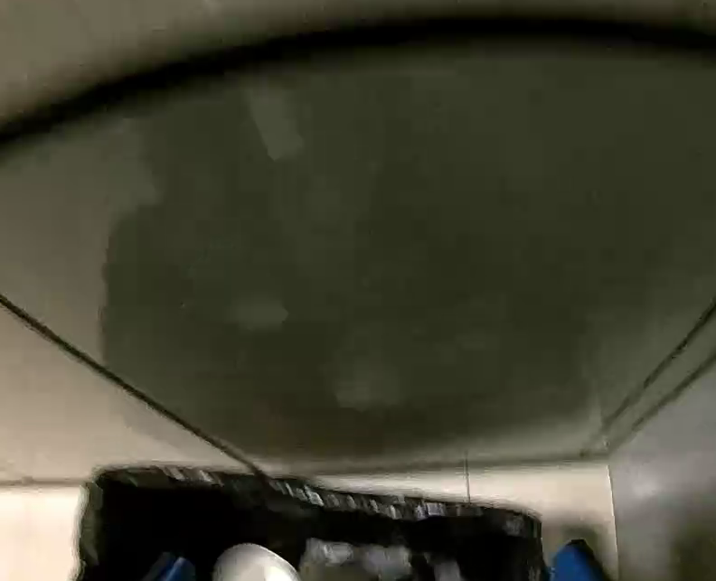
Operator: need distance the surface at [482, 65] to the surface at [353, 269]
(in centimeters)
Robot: 13.2 cm.
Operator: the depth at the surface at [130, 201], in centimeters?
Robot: 19.2 cm.
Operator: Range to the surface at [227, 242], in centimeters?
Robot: 22.8 cm.
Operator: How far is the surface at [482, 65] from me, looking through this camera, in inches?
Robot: 5.6 in.
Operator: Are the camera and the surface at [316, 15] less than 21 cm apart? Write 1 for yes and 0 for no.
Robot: 1
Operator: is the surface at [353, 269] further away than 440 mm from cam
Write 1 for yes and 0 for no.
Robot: 0
